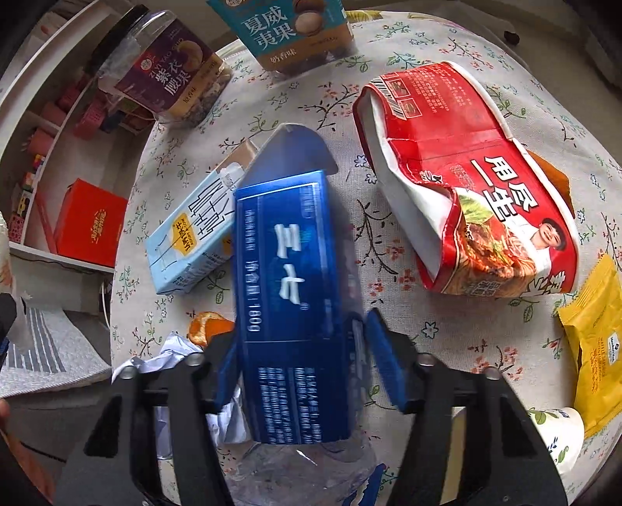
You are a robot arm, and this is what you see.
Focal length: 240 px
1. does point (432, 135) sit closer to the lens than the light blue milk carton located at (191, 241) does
Yes
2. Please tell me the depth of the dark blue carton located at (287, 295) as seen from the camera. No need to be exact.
Roughly 9 centimetres
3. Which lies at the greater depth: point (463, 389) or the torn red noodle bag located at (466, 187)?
The torn red noodle bag located at (466, 187)
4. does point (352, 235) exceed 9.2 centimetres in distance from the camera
Yes
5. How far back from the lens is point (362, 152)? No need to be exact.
Roughly 14 centimetres
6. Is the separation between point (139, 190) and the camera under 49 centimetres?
Yes
